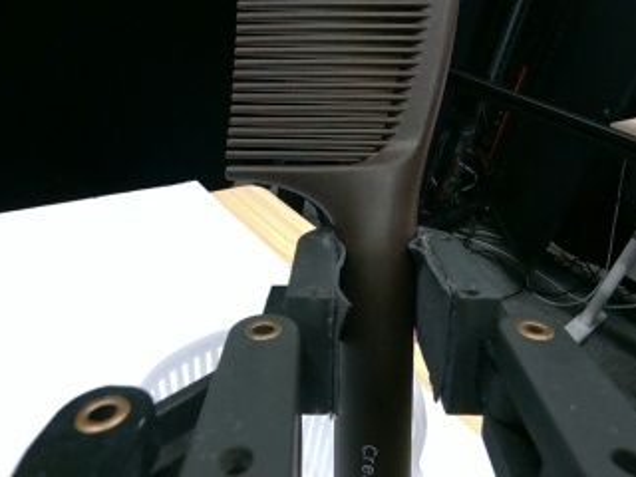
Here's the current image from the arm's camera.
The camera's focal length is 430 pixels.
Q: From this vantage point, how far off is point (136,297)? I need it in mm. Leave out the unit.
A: 373
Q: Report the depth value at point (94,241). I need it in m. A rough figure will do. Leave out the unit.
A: 0.43
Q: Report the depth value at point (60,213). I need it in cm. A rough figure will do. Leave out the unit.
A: 46
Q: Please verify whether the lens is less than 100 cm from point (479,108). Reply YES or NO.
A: NO
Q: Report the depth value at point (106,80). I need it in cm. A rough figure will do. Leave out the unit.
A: 59
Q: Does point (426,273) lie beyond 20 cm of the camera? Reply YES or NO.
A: NO
